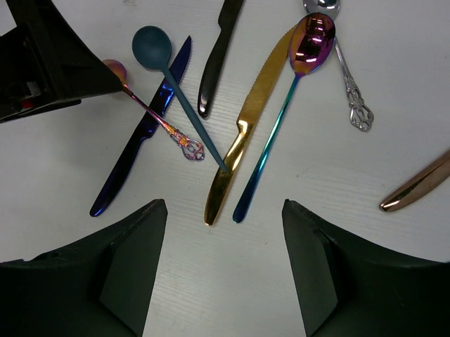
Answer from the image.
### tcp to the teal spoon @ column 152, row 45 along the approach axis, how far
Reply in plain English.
Projected onto the approach axis, the distance from the fingertips to the teal spoon @ column 152, row 45 comes to 197 millimetres.

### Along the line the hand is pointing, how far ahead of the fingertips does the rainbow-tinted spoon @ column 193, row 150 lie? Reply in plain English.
The approach depth from the fingertips to the rainbow-tinted spoon @ column 193, row 150 is about 112 millimetres.

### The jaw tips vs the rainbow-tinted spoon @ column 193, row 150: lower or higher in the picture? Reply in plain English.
In the picture, the jaw tips appear lower than the rainbow-tinted spoon @ column 193, row 150.

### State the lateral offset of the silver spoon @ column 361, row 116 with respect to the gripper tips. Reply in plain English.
Seen from the wrist camera, the silver spoon @ column 361, row 116 is offset from the fingertips by 127 millimetres to the right.

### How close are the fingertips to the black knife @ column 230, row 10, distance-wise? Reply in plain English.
Distance from the claw tips to the black knife @ column 230, row 10 is estimated at 227 millimetres.

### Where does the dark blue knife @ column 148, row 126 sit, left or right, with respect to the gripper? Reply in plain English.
Measured against the claw, the dark blue knife @ column 148, row 126 lies left.

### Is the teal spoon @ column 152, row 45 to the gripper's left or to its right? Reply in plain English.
For alignment with the teal spoon @ column 152, row 45, the direction of travel is left.

